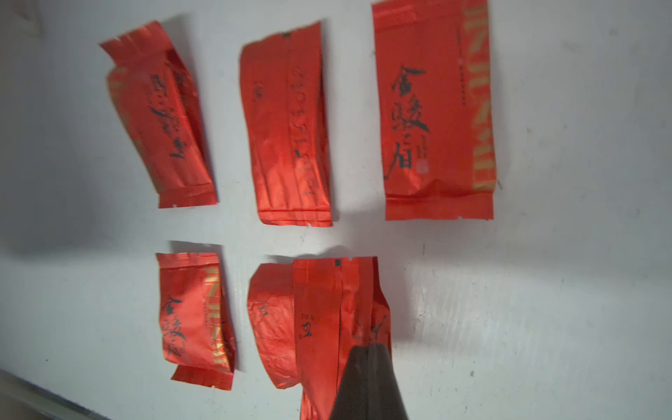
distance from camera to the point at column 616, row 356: 123 millimeters
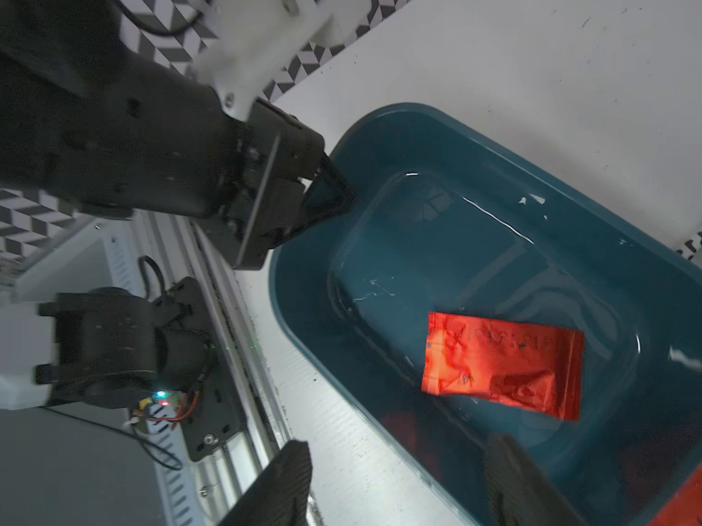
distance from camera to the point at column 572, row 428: 248 millimeters
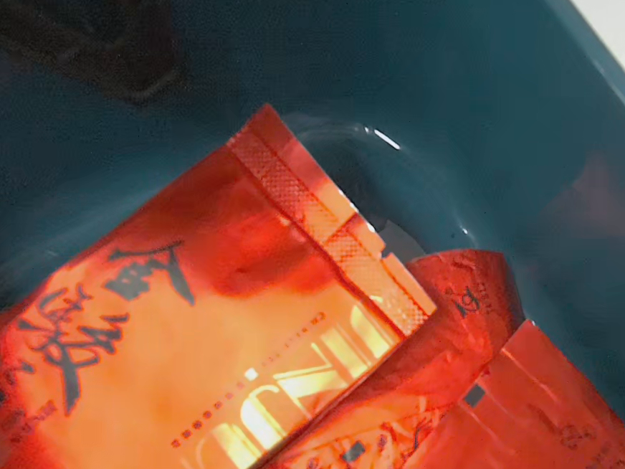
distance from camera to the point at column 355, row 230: 101 millimeters
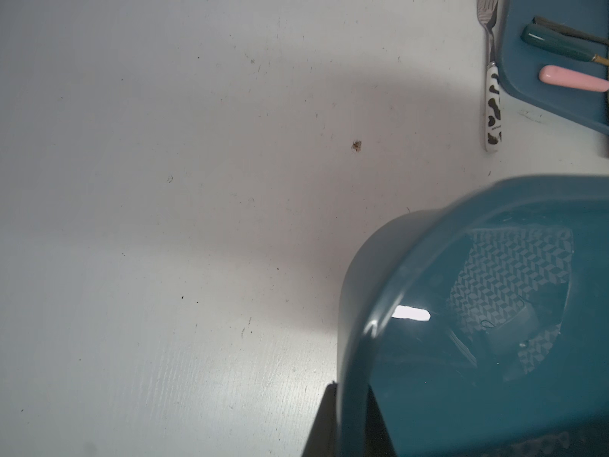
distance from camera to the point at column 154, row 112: 226 millimeters
